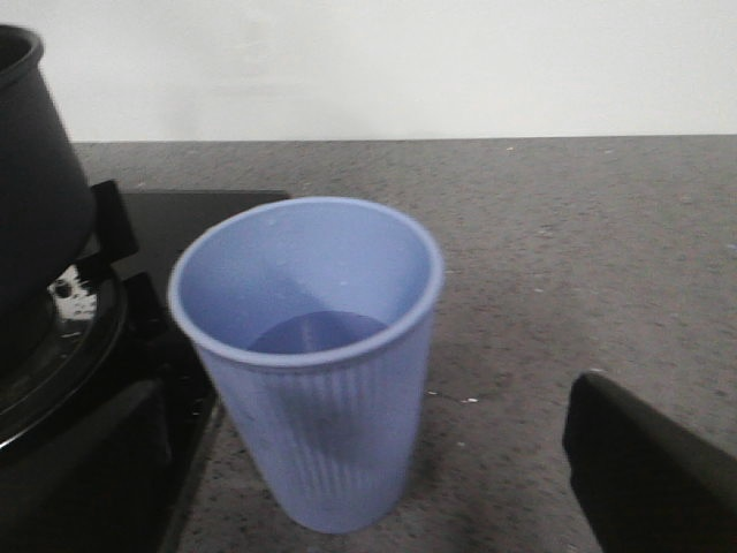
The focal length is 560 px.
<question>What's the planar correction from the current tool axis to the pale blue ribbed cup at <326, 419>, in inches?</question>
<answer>Left 0.5 inches, down 1.0 inches.</answer>
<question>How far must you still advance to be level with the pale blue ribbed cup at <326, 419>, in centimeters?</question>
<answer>About 3.6 centimeters.</answer>
